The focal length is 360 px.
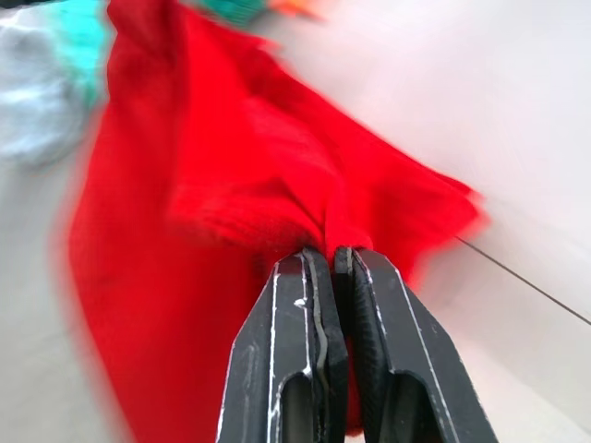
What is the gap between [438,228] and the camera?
0.144 metres

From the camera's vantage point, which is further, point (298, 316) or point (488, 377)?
point (488, 377)

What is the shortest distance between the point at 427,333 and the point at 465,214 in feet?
0.323

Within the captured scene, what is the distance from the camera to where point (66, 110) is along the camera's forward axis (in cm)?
29.7

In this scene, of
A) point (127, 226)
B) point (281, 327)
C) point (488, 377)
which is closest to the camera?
point (281, 327)

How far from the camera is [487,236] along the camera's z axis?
0.484ft

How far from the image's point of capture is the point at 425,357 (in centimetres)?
5.9

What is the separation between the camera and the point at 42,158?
0.300 m

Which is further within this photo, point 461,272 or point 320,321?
point 461,272

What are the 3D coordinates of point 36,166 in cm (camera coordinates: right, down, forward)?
(-22.1, -4.5, 30.5)

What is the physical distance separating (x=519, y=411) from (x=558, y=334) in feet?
0.099

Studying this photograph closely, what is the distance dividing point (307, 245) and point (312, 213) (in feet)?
0.046

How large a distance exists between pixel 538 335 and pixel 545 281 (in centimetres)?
2.0

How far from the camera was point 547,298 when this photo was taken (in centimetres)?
13.2

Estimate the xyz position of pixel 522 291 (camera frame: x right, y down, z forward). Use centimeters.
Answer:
(8.7, 2.7, 13.6)

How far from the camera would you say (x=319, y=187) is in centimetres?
11.9

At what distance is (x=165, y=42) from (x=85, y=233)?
0.128m

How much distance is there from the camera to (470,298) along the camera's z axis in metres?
0.142

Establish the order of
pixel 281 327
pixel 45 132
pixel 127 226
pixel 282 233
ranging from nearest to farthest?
1. pixel 281 327
2. pixel 282 233
3. pixel 127 226
4. pixel 45 132

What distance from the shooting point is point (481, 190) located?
0.155 meters

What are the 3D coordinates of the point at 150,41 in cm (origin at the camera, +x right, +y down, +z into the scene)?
(-9.2, -11.3, 22.7)

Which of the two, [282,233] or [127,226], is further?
[127,226]

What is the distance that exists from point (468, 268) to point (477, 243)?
11 mm
